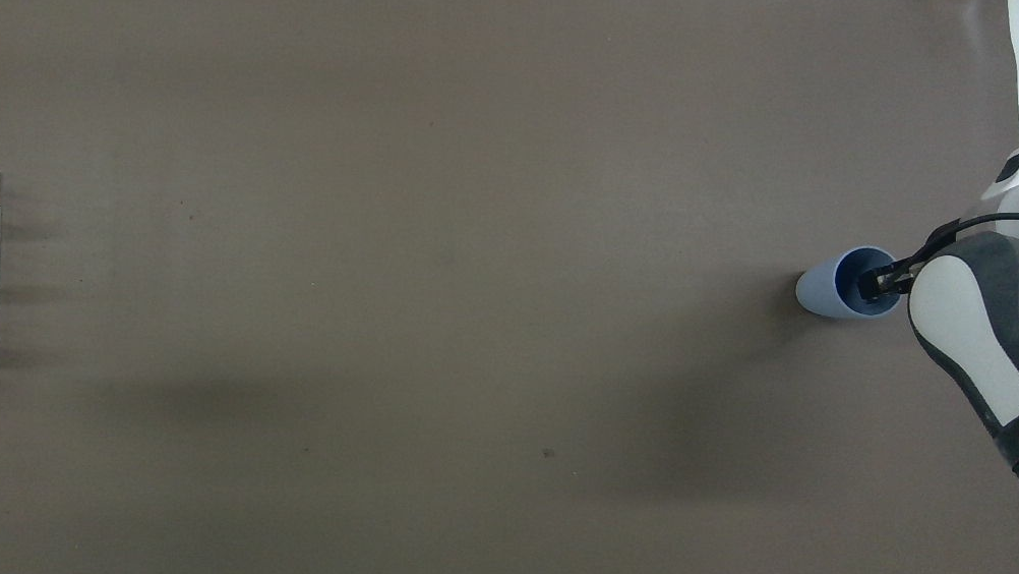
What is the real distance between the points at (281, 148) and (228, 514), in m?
0.453
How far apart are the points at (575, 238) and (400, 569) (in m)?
0.451
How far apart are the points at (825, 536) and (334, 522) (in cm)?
58.9
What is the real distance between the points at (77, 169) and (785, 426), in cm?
92.3
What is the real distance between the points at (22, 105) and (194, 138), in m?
0.220
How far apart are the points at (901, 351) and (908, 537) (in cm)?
22.1
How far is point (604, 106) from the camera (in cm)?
87.7
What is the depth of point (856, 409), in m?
0.842
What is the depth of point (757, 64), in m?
0.880
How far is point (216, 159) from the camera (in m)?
0.872
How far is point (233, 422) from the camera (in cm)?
84.0
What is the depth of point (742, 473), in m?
0.838
